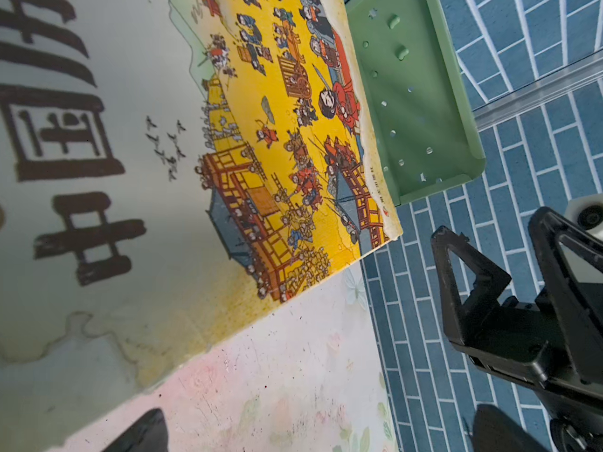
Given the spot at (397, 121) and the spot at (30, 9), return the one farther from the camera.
spot at (397, 121)
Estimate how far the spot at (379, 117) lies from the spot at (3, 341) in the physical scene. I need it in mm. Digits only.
337
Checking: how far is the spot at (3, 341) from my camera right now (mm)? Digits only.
66
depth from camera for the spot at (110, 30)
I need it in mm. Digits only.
99
